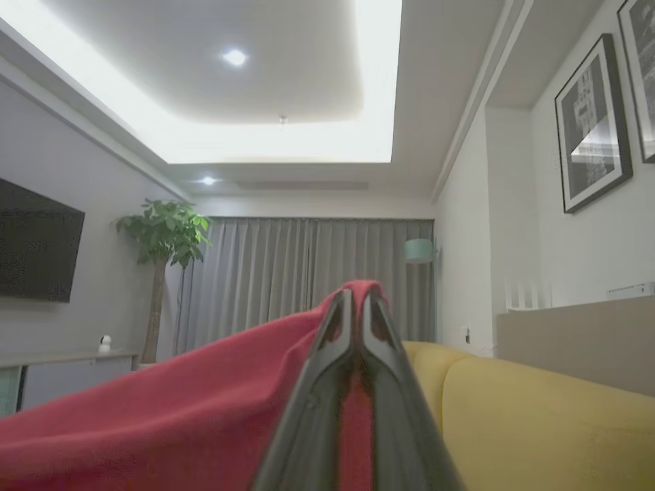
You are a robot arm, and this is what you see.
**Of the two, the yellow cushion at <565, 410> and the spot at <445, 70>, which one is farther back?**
the spot at <445, 70>

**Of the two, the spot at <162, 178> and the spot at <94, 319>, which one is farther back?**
the spot at <162, 178>

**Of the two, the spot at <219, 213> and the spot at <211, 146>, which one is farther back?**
the spot at <219, 213>

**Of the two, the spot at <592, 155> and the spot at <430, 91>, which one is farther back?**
the spot at <430, 91>

